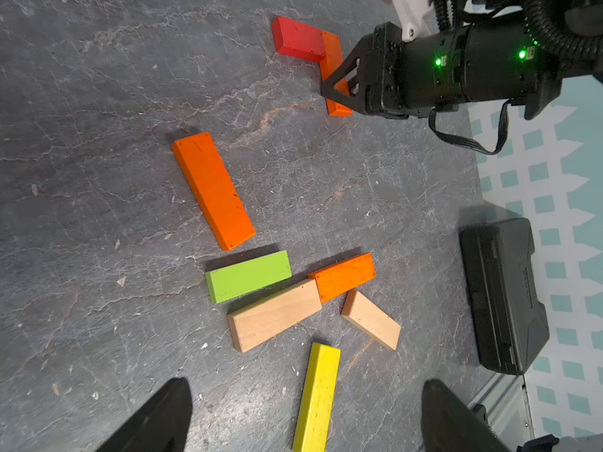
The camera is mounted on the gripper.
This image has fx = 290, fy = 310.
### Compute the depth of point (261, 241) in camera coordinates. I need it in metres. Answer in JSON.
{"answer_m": 0.271}

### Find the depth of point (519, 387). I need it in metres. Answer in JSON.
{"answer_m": 0.584}

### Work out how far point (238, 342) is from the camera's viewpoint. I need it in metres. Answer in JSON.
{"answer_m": 0.234}

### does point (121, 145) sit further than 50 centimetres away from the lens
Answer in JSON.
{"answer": false}

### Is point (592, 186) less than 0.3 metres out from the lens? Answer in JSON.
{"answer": false}

